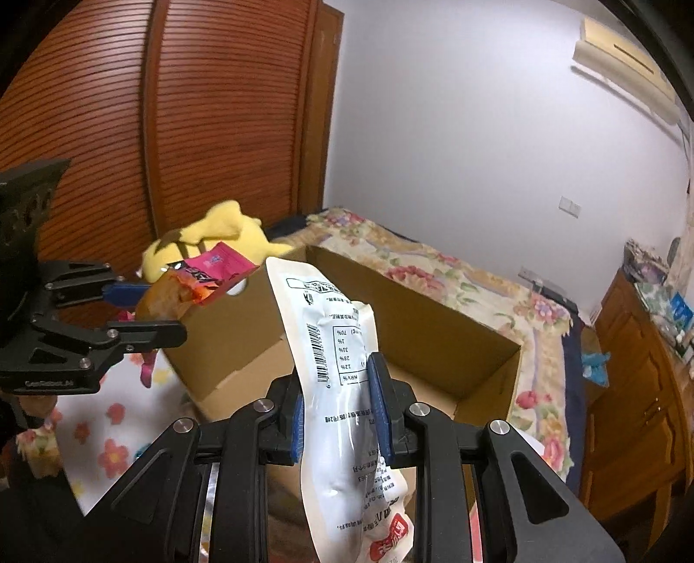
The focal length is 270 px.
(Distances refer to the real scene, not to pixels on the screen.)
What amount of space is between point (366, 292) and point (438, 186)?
68.12 inches

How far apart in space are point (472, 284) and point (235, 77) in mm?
1265

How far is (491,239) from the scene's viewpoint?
1700mm

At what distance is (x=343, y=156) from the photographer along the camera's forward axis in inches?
80.63

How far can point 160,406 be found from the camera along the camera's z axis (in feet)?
0.85

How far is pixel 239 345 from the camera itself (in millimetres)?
315

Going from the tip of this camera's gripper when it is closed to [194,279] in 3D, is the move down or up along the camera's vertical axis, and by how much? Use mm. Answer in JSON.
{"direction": "up", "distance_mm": 41}

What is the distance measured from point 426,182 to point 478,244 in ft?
1.95

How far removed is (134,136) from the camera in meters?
0.54

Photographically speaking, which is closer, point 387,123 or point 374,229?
point 374,229

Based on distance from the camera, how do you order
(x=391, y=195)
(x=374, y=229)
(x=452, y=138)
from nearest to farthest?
1. (x=374, y=229)
2. (x=452, y=138)
3. (x=391, y=195)

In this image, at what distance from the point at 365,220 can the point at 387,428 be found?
4.459ft

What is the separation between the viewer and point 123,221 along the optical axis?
638 millimetres

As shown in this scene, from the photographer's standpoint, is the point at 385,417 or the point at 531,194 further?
the point at 531,194

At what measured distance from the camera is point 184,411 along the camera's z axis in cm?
26.2

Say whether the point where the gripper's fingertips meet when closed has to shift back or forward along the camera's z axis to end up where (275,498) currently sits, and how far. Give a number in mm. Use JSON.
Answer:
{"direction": "forward", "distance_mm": 71}

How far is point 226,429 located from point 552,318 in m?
1.31

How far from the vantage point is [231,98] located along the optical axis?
72.2cm

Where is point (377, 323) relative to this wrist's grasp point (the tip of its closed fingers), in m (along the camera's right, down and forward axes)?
(0.047, 0.012, 0.214)

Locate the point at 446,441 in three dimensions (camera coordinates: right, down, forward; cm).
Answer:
(3.0, 4.4, 6.2)

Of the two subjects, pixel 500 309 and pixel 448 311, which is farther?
pixel 500 309

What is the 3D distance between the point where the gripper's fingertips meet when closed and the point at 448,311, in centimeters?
18.8

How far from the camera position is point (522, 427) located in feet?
1.69

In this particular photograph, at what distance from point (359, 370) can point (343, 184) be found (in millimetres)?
2262

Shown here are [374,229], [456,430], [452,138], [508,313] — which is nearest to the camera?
[456,430]

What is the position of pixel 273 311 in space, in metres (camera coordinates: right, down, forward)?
(-0.089, 0.033, 0.346)

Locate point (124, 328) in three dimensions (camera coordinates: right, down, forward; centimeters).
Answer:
(-11.9, 2.3, 11.1)
